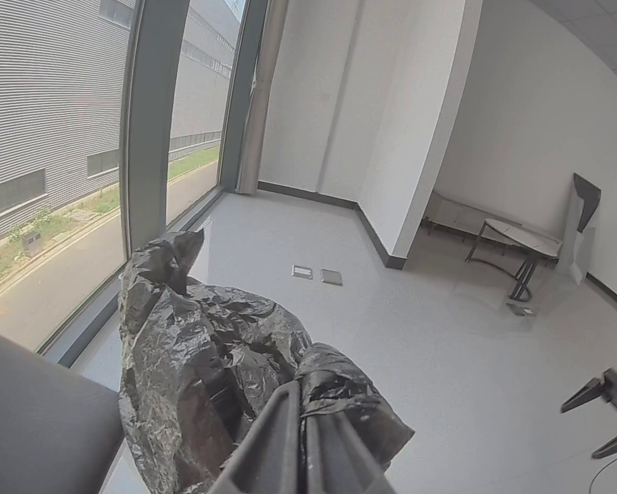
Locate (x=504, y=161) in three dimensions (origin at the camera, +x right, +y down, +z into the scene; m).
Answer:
(2.133, -0.916, 2.519)

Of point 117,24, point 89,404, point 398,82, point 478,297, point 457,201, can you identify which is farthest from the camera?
point 457,201

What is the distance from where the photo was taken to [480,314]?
5.057 ft

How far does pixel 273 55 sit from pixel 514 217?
3.115 m

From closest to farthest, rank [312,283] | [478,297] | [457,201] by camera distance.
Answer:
1. [312,283]
2. [478,297]
3. [457,201]

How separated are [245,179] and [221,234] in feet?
3.092

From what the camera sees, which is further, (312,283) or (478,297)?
(478,297)

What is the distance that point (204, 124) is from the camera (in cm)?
173.3

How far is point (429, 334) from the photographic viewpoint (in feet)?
4.155

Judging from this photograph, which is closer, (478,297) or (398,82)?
(478,297)

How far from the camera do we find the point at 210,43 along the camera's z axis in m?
1.410

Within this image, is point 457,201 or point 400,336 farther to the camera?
point 457,201

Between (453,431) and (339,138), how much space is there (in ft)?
8.307

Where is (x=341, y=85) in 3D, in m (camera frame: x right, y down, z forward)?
(0.332, -1.547, 2.378)

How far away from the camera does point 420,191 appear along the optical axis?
1.628 metres

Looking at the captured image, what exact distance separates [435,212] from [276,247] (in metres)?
1.824

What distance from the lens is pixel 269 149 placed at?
261.3cm

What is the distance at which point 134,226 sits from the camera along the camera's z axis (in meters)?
1.028

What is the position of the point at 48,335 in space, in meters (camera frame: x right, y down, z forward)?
(-0.820, 0.286, 0.617)

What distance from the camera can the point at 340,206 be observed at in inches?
114.44

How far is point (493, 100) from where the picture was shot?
2.277m

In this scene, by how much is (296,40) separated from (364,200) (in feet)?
5.508

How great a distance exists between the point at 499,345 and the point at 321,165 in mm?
2215
